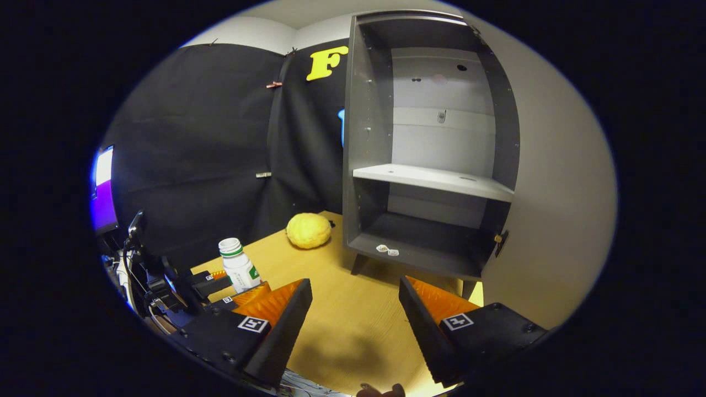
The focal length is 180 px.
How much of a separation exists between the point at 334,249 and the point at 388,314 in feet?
1.09

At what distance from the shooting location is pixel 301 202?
3.205 ft

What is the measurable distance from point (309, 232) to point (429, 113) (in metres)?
0.59

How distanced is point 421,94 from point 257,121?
855 mm

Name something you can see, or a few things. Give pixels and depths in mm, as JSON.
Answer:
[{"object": "grey cabinet", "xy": [431, 143], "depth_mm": 482}]

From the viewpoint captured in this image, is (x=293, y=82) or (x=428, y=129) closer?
(x=428, y=129)

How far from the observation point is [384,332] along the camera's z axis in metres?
0.29

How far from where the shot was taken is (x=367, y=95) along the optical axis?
361 millimetres

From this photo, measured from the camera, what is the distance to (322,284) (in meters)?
0.44

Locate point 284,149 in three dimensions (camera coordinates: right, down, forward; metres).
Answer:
(-0.399, -0.349, 0.919)

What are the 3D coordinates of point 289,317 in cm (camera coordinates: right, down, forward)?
(-4.1, 8.2, 8.3)

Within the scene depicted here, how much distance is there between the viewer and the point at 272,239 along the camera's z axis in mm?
654

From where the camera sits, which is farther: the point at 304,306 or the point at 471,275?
the point at 471,275

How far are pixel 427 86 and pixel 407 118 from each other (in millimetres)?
158

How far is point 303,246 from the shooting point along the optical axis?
0.58m

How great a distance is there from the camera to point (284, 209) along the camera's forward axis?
101.6cm

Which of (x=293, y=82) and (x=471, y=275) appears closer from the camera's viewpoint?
(x=471, y=275)

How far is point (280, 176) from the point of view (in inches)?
37.52
